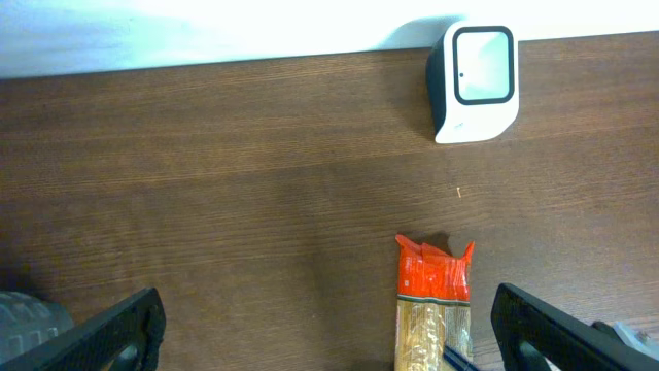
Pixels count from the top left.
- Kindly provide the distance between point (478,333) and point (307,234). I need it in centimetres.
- 23.0 cm
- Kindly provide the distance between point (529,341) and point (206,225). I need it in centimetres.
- 36.3 cm
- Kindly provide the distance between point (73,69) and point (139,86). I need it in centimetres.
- 8.0 cm
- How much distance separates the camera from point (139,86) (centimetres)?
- 41.4 cm
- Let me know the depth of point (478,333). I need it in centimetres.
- 38.6 cm
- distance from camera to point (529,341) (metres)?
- 0.074 m
